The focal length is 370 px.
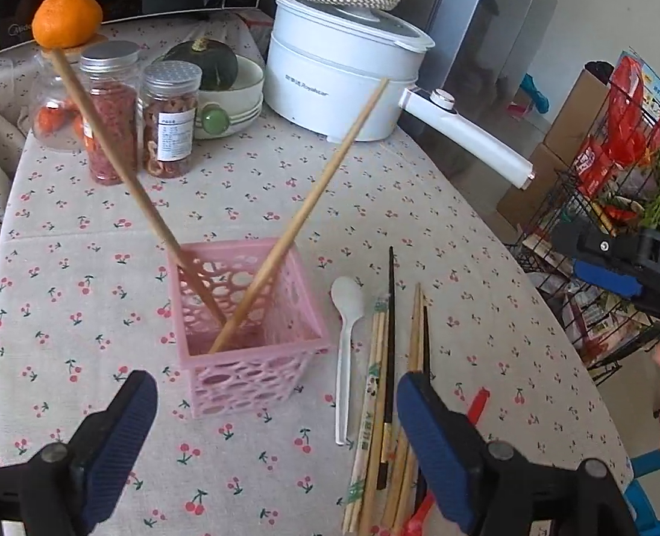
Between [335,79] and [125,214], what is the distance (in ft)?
0.977

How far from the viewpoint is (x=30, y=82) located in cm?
34.2

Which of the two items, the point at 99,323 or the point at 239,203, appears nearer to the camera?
the point at 99,323

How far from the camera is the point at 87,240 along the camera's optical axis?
283 millimetres

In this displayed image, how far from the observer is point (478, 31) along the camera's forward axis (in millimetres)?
547

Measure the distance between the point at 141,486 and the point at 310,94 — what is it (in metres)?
0.461

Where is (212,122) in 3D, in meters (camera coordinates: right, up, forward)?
(-0.118, 0.153, 0.351)

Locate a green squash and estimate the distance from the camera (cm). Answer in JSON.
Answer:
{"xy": [225, 82], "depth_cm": 39.9}

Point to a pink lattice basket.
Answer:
(252,323)

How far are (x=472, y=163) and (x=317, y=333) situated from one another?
1298mm

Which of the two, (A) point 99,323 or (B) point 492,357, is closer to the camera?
(A) point 99,323

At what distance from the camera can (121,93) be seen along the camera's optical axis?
0.271m

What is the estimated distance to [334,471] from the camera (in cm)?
23.1

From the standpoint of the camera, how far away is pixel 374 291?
35.1 centimetres

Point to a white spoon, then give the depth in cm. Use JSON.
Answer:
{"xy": [345, 347], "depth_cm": 29.9}

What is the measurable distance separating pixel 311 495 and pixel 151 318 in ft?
0.587

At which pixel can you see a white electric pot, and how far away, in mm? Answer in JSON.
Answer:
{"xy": [340, 76], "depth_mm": 419}

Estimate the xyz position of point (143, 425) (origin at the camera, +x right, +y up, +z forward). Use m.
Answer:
(-0.053, -0.046, 0.091)

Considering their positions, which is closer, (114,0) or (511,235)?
(114,0)

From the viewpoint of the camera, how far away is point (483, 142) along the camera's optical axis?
0.446m

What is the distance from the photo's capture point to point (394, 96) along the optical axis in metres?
0.461
